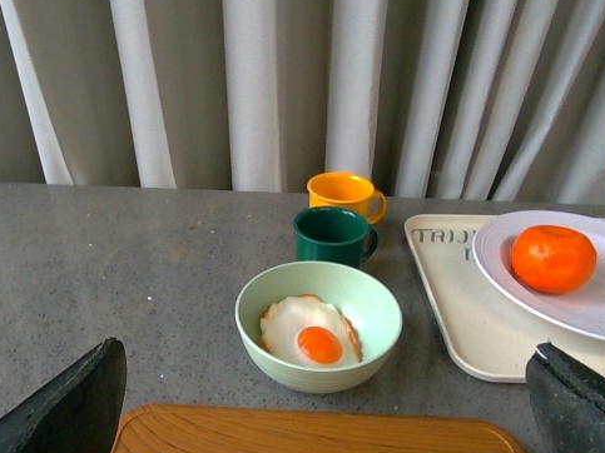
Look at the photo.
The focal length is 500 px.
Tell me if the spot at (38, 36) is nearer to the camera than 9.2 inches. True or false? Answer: False
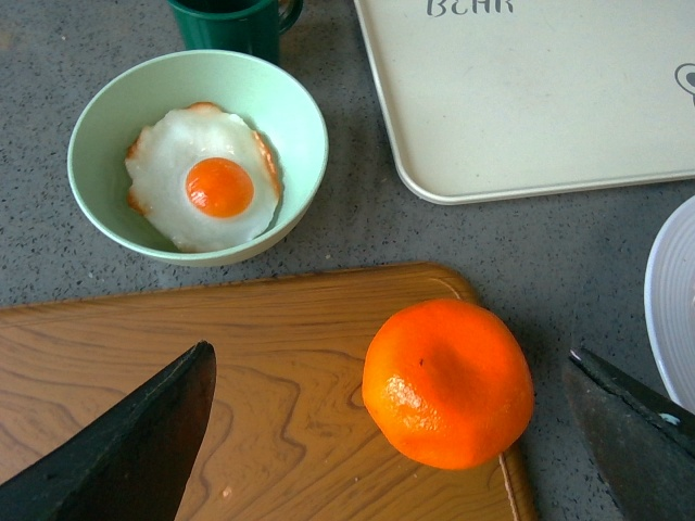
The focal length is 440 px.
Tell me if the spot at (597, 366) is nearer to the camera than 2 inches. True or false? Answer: False
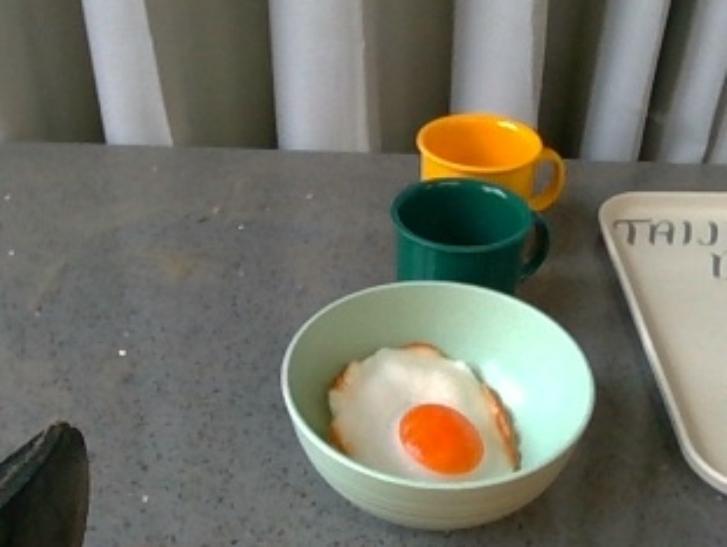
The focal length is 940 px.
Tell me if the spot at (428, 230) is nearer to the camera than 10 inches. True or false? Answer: False
